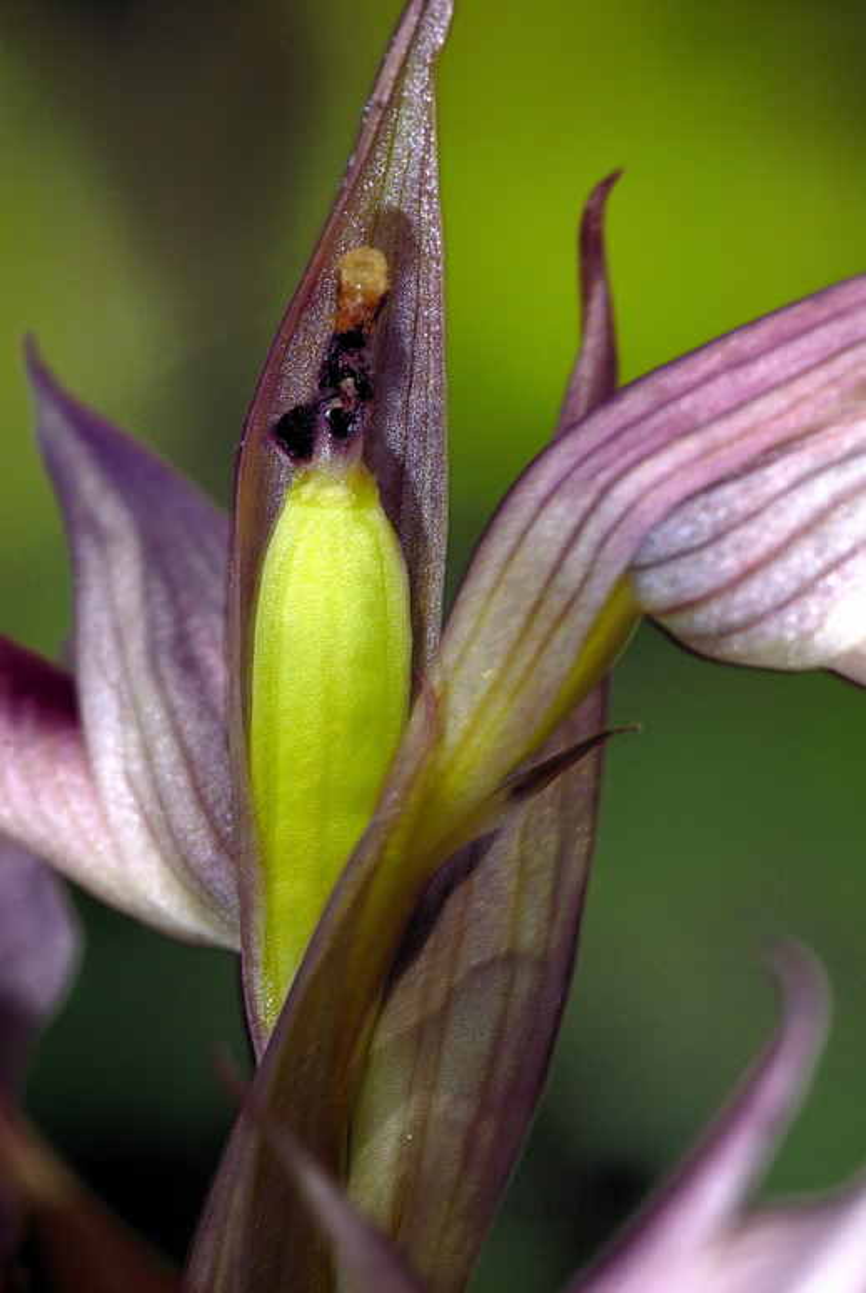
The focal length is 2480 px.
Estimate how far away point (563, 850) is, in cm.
8.2
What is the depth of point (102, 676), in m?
0.09
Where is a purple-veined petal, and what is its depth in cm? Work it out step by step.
Pixel: (146, 673)
Endpoints: (35, 362), (181, 933)
Size in the image = √((181 - 35)² + (933 - 362)²) = 589 px
Actual size ≈ 2.1 cm
Distance from the camera = focal length × actual size / size in the image = 2480 × 2.1 / 589 = 8.8 cm
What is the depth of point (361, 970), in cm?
7.6
